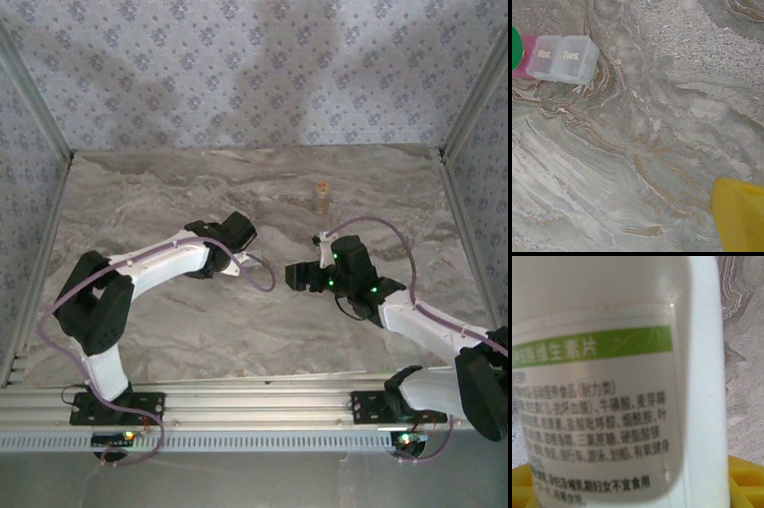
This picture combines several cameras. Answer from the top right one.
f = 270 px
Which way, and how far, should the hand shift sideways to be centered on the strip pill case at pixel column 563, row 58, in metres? Close to 0.034 metres to the left.
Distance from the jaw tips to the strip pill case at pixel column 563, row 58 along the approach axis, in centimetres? Around 14.7 centimetres forward.
